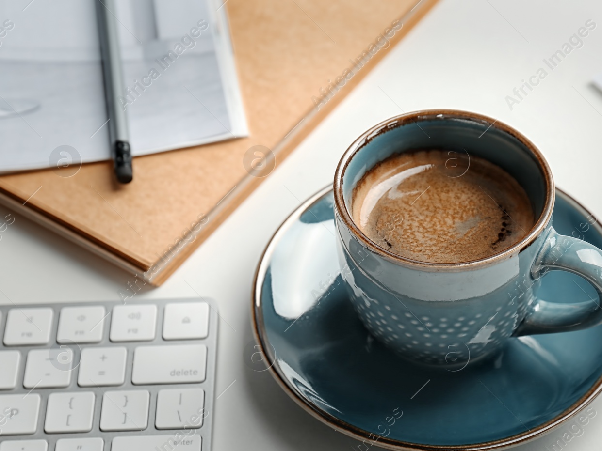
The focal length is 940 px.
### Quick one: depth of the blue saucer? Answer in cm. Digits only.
32.3

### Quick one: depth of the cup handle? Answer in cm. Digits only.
29.4

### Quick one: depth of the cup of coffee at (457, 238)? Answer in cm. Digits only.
31.5

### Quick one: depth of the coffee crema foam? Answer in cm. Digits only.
32.6

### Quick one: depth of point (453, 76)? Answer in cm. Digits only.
42.9

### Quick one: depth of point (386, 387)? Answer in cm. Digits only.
32.3

